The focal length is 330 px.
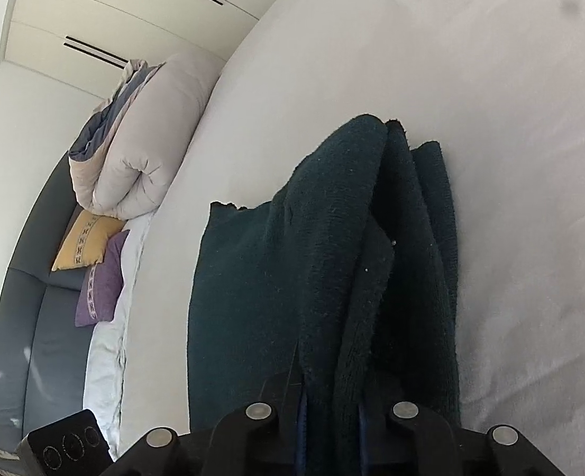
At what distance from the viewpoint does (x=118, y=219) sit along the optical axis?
1.397 meters

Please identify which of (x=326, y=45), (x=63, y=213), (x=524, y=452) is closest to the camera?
(x=524, y=452)

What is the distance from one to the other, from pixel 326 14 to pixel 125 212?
1175 millimetres

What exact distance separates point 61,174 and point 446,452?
215.6cm

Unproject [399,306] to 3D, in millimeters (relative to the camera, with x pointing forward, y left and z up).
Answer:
(124, -43, -27)

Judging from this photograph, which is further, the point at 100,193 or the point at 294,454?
the point at 100,193

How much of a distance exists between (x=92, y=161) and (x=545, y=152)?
1.308 meters

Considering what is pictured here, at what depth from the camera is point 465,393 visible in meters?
0.119

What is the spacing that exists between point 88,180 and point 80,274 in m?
0.521

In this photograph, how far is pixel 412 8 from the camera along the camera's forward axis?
0.885 ft

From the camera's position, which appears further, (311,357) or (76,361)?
(76,361)

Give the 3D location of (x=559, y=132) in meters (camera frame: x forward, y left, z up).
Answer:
(0.120, -0.133, 0.059)

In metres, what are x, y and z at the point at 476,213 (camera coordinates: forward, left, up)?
(0.151, -0.095, 0.015)

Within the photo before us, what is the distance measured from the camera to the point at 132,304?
1053mm

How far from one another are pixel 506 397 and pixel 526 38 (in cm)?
22.2

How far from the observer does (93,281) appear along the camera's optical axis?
1213 mm

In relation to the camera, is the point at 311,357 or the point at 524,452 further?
the point at 311,357

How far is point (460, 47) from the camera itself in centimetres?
19.8

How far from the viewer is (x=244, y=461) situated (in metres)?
0.059

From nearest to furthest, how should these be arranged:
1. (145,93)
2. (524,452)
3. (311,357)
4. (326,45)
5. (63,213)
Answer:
(524,452)
(311,357)
(326,45)
(145,93)
(63,213)

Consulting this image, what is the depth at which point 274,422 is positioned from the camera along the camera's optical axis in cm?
7.5

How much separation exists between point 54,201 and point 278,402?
6.614ft

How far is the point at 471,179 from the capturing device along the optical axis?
16.1cm
